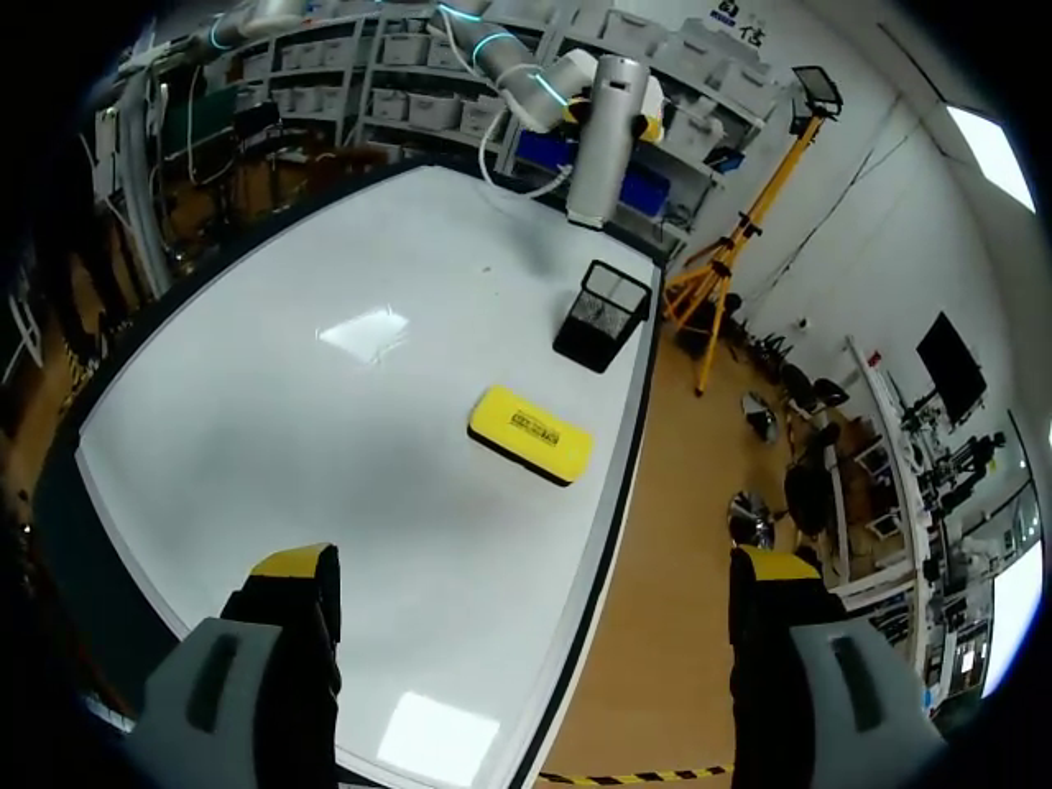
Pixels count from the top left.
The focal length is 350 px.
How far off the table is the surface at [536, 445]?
Approx. 2.3 cm
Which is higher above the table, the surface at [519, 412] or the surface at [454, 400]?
The surface at [519, 412]
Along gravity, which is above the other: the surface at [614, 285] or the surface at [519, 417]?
The surface at [614, 285]
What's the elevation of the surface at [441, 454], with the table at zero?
Approx. 0.0 cm
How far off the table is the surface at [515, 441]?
Approx. 2.0 cm
